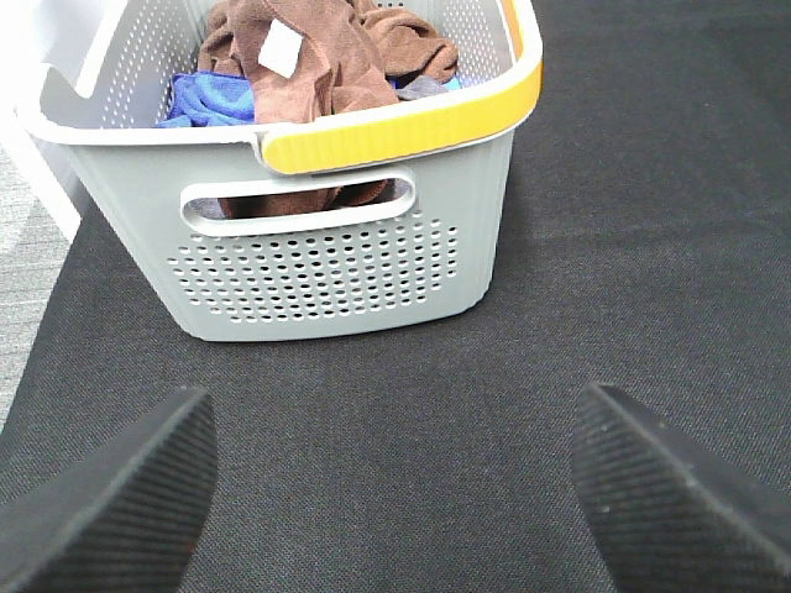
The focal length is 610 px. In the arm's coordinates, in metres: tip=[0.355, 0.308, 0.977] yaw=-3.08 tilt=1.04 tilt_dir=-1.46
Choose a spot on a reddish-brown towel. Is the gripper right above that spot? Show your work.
Reddish-brown towel: at (324, 51)
Where the gripper would land: below the picture
Gap right in the picture ≈ -0.061 m
Gap up in the picture ≈ 0.375 m
Picture right, in the arm's axes = (cos(yaw), sin(yaw)) = (cos(-3.08), sin(-3.08)) = (-0.998, -0.062)
Picture up, in the arm's axes = (-sin(yaw), cos(yaw)) = (0.062, -0.998)
Move = gap right × picture right + gap up × picture up = -0.061 × (-0.998, -0.062) + 0.375 × (0.062, -0.998) = (0.084, -0.370) m
Goal = tip + move = (0.355, 0.308) + (0.084, -0.370) = (0.439, -0.062) m
Length of the move = √(0.084² + (-0.370)²) = 0.379 m
Lined up (within 0.02 m)? 0.379 ≥ 0.02, so no
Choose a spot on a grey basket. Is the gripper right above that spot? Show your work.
Grey basket: at (335, 264)
Where the gripper would land: below the picture
Gap right in the picture ≈ -0.043 m
Gap up in the picture ≈ 0.177 m
Picture right, in the arm's axes = (cos(yaw), sin(yaw)) = (cos(-3.08), sin(-3.08)) = (-0.998, -0.062)
Picture up, in the arm's axes = (-sin(yaw), cos(yaw)) = (0.062, -0.998)
Move = gap right × picture right + gap up × picture up = -0.043 × (-0.998, -0.062) + 0.177 × (0.062, -0.998) = (0.054, -0.174) m
Goal = tip + move = (0.355, 0.308) + (0.054, -0.174) = (0.409, 0.134) m
Length of the move = √(0.054² + (-0.174)²) = 0.182 m
Lined up (within 0.02 m)? 0.182 ≥ 0.02, so no
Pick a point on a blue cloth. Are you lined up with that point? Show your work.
Blue cloth: at (204, 98)
Where the gripper would land: below the picture
Gap right in the picture ≈ -0.158 m
Gap up in the picture ≈ 0.357 m
Picture right, in the arm's axes = (cos(yaw), sin(yaw)) = (cos(-3.08), sin(-3.08)) = (-0.998, -0.062)
Picture up, in the arm's axes = (-sin(yaw), cos(yaw)) = (0.062, -0.998)
Move = gap right × picture right + gap up × picture up = -0.158 × (-0.998, -0.062) + 0.357 × (0.062, -0.998) = (0.180, -0.346) m
Goal = tip + move = (0.355, 0.308) + (0.180, -0.346) = (0.535, -0.038) m
Length of the move = √(0.180² + (-0.346)²) = 0.390 m
Lined up (within 0.02 m)? 0.390 ≥ 0.02, so no
